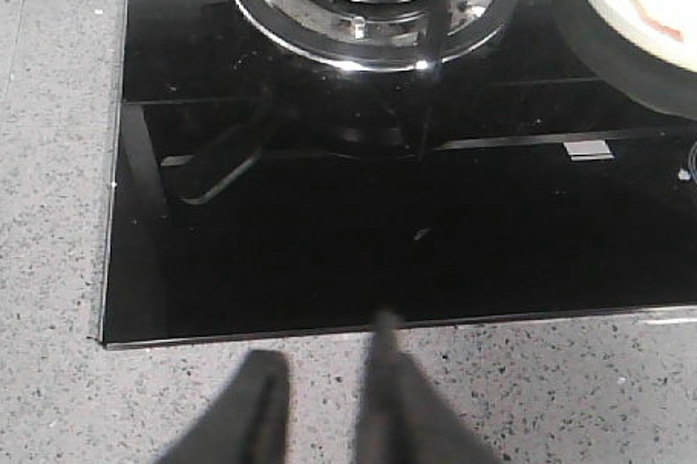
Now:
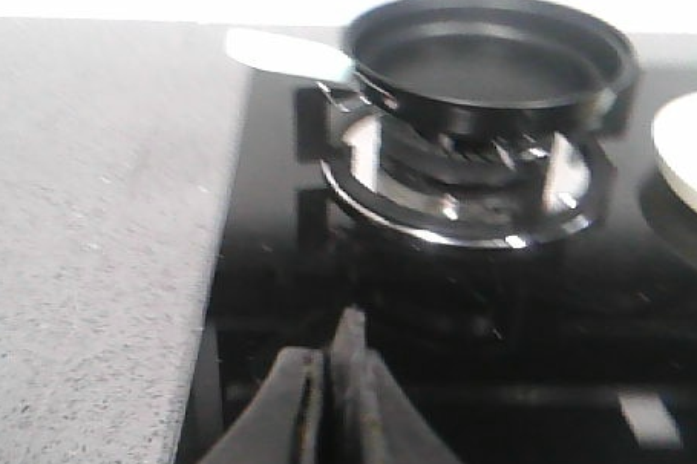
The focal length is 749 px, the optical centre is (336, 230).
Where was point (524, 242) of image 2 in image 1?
[432, 64]
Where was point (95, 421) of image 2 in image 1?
[24, 288]
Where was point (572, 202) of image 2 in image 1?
[481, 10]
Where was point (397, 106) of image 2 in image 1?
out of view
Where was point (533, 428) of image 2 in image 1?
[427, 265]
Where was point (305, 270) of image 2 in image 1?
[213, 109]
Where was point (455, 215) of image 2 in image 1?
[363, 36]
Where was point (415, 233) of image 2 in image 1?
[324, 61]
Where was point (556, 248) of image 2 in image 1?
[463, 68]
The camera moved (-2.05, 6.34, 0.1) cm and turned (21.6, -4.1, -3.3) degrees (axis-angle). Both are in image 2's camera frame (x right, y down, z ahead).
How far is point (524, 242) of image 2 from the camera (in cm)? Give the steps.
Same point in image 1: (432, 64)
Lens distortion: small
Without the rotation = (432, 64) rotated by (-21.6, 4.1, 3.3) degrees = (488, 357)
Shift in y = 357 − 242 = 115 px
Pixels from centre = 357 − 230 = 127 px
Depth = (focal length × move down − pixels from centre × move ahead) ÷ shift = (749 × 6.34 − 127 × 0.1) ÷ 115 = (4748.66 − 12.7) ÷ 115 = 4735.96 ÷ 115 = 41.2 cm
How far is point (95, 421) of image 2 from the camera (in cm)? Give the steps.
Same point in image 1: (24, 288)
Lens distortion: small
Without the rotation = (24, 288) rotated by (-21.6, 4.1, 3.3) degrees = (46, 570)
Shift in y = 570 − 421 = 149 px
Pixels from centre = 570 − 230 = 340 px
Depth = (focal length × move down − pixels from centre × move ahead) ÷ shift = (749 × 6.34 − 340 × 0.1) ÷ 149 = (4748.66 − 34) ÷ 149 = 4714.66 ÷ 149 = 31.6 cm
